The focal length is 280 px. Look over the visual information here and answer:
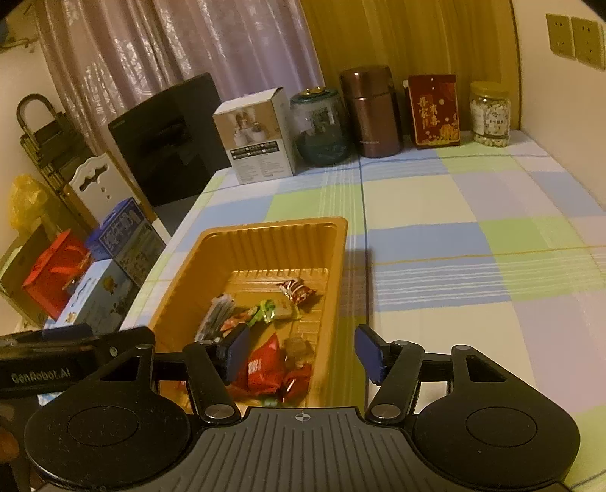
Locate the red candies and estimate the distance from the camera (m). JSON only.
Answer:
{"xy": [265, 365], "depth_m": 0.262}

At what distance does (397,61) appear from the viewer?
49.0 centimetres

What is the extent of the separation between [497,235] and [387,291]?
18.8cm

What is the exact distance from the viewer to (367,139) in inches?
21.65

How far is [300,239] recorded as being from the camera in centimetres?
36.7

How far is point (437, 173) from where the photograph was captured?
47.2cm

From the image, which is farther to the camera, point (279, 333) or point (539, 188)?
point (539, 188)

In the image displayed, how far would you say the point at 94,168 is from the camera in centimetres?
109.5

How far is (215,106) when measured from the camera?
2.841ft

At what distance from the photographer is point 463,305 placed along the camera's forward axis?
0.910 feet

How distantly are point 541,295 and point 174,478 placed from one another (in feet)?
1.214

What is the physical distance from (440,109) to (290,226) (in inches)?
16.59

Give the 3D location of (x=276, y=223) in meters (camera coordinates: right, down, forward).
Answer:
(-0.033, -0.051, 0.370)

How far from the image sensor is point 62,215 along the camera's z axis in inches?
54.70

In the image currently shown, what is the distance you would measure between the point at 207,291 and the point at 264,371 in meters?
0.163

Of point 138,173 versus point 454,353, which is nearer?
point 454,353

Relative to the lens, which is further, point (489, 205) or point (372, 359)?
point (489, 205)

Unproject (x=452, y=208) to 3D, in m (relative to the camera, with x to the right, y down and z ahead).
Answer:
(0.235, -0.084, 0.394)
